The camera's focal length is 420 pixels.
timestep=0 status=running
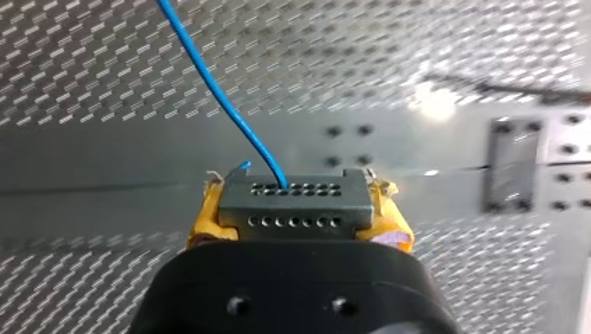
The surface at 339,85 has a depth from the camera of 42.5 cm.
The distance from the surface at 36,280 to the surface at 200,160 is 22.9 cm.
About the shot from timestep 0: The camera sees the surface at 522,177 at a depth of 45.2 cm.
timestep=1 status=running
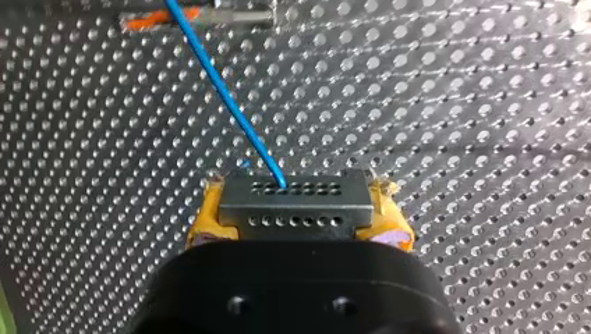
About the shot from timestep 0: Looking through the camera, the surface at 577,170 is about 45.1 cm away.
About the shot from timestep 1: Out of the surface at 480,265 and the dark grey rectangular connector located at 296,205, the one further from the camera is the surface at 480,265.
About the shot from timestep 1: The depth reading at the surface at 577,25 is 28.2 cm.
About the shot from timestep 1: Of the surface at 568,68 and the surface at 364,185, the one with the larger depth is the surface at 568,68.
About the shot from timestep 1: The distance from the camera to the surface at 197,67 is 35.6 cm.
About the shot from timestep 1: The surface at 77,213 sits 44.6 cm from the camera.
